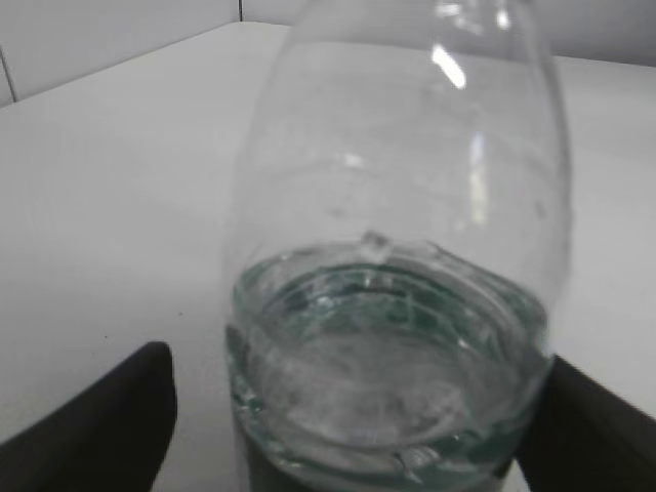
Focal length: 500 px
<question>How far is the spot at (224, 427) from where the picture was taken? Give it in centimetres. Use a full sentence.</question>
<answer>In camera coordinates, the spot at (224, 427) has a depth of 17.1 centimetres.</answer>
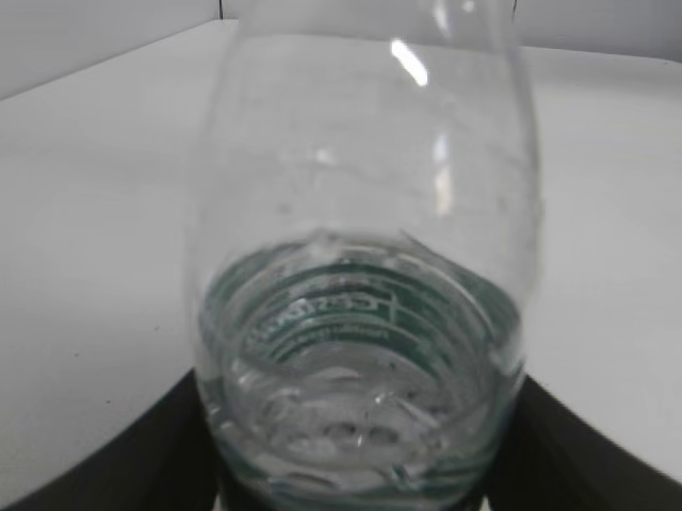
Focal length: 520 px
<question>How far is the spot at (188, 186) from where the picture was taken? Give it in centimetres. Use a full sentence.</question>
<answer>In camera coordinates, the spot at (188, 186) has a depth of 32.8 centimetres.</answer>
